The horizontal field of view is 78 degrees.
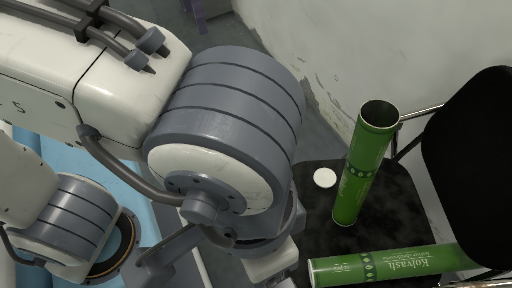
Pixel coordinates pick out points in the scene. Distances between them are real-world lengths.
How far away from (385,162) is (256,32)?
146.5 centimetres

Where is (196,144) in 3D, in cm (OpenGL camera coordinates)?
(-2.3, 0.0, -12.1)

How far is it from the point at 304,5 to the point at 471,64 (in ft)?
2.719

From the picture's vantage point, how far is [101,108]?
122 millimetres

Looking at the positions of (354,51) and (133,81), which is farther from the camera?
(354,51)

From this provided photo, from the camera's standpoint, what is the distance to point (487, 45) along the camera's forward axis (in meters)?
0.748

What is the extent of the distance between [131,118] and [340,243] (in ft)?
2.827

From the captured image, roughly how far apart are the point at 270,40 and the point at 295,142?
1.954m

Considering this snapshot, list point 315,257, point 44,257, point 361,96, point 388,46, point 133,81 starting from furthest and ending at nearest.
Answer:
point 361,96 > point 388,46 > point 315,257 > point 44,257 > point 133,81

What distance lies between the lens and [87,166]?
0.614 m

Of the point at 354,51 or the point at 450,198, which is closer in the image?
the point at 450,198

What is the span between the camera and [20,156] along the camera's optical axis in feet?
1.108

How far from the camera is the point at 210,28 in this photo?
2316mm

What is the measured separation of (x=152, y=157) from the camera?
13.1cm

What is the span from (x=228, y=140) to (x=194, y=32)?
2.374 m

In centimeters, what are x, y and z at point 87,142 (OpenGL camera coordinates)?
(-7.2, 0.1, -13.6)

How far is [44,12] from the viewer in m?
0.125

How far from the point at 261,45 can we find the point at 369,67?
1.104 m

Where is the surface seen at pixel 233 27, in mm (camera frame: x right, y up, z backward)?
(-163, 845, -2298)

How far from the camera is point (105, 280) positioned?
1.588ft

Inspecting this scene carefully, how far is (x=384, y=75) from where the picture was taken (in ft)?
3.709

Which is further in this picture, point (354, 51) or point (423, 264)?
point (354, 51)

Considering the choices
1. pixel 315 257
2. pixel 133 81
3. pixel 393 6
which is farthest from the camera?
pixel 393 6
